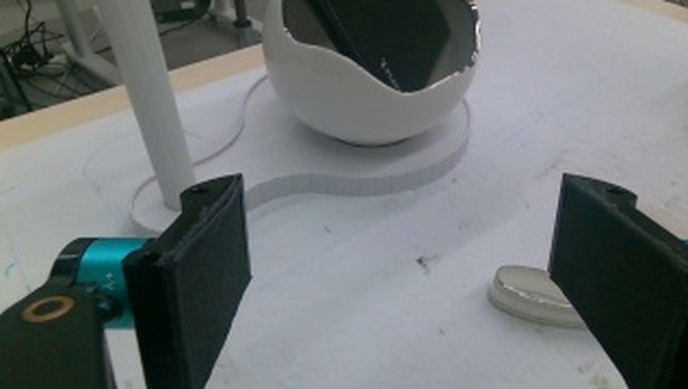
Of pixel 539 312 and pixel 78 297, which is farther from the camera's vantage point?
pixel 539 312

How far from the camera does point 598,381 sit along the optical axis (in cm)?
20.6

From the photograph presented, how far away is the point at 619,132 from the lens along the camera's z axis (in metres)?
0.35

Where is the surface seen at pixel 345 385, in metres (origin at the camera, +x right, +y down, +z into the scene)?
(0.001, 0.084, 0.205)

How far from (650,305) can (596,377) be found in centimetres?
16.1

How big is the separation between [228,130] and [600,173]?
0.26 m

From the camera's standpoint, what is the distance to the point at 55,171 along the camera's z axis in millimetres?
309

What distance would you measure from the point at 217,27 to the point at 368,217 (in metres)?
1.90

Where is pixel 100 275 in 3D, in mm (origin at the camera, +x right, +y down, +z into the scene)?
(-41, 14, 80)

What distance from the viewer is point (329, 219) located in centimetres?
28.0

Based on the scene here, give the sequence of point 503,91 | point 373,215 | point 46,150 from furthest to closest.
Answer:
point 503,91 > point 46,150 > point 373,215

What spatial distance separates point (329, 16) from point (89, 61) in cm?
163.8

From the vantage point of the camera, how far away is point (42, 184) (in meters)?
0.30

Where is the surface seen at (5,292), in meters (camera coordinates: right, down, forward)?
(-0.170, 0.050, 0.240)

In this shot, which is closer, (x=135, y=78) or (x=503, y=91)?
(x=135, y=78)

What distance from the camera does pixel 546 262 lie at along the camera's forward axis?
0.26m

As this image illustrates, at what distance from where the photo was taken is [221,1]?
1954mm

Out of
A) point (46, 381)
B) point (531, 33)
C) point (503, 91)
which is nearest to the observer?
point (46, 381)

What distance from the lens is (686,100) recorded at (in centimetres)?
39.3

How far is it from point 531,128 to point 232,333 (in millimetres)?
264

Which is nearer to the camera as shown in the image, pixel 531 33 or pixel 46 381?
pixel 46 381

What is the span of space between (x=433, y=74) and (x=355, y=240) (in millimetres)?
121

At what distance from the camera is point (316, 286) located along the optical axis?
9.63 inches
